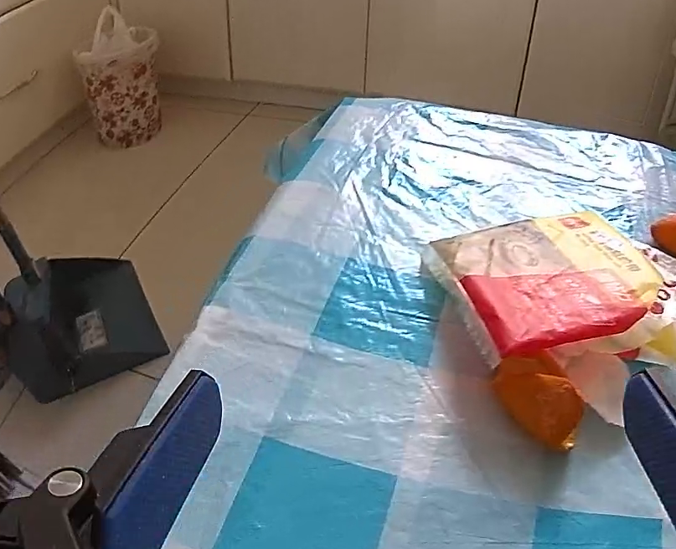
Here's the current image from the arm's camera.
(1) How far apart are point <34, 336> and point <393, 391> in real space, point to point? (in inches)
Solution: 24.5 in.
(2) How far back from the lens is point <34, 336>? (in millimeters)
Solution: 640 mm.
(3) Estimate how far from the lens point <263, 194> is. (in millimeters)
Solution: 1061 mm.
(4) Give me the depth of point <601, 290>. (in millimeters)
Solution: 218 mm.
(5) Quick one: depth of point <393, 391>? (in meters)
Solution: 0.220 m.
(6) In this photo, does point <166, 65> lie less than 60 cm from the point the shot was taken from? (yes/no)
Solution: No.
